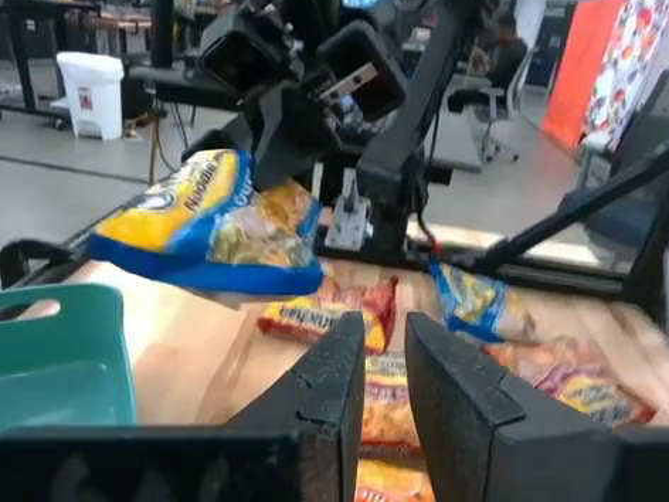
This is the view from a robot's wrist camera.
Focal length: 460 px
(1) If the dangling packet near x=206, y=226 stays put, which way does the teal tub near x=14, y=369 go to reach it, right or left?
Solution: right
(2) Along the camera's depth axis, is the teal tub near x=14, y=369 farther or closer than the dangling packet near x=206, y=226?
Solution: farther
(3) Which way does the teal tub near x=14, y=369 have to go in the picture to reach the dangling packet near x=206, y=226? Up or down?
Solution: up
